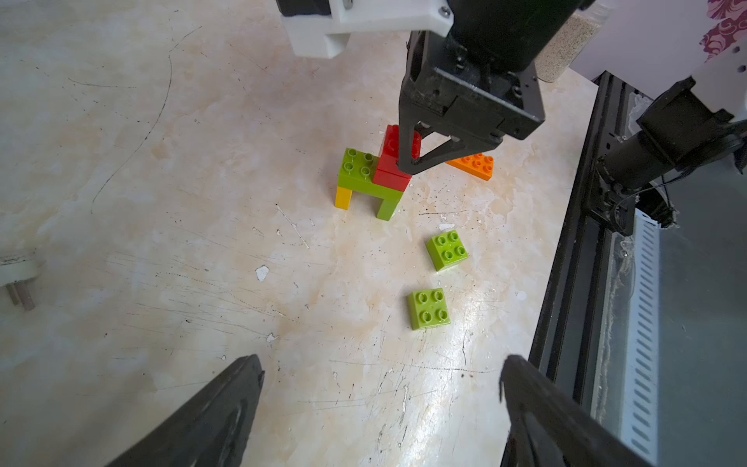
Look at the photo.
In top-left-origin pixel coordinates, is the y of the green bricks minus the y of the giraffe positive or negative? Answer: positive
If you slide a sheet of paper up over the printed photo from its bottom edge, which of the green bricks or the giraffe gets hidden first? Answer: the green bricks
